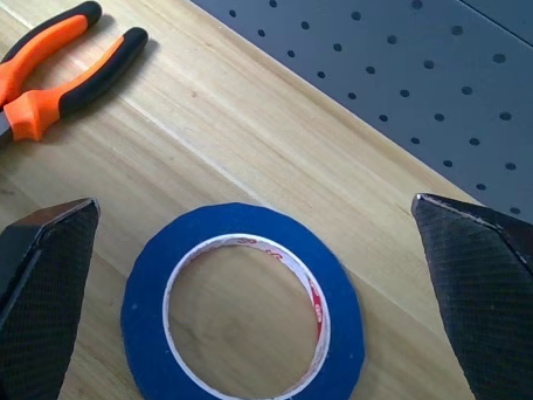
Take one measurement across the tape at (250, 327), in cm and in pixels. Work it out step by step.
Physical size ≈ 11.3 cm
Opposite edges: (124, 340), (360, 316)
Apparent size = √((360 − 124)² + (340 − 316)²) = 237 px
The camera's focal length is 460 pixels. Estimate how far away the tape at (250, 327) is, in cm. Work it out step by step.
Depth = focal length × physical size ÷ apparent size = 460 × 11.3 ÷ 237 = 21.9 cm
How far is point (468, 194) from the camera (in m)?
0.290
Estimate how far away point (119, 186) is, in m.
0.242
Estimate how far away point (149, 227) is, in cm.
23.5
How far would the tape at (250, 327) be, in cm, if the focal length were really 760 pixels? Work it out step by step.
Depth = focal length × physical size ÷ apparent size = 760 × 11.3 ÷ 237 = 36.2 cm
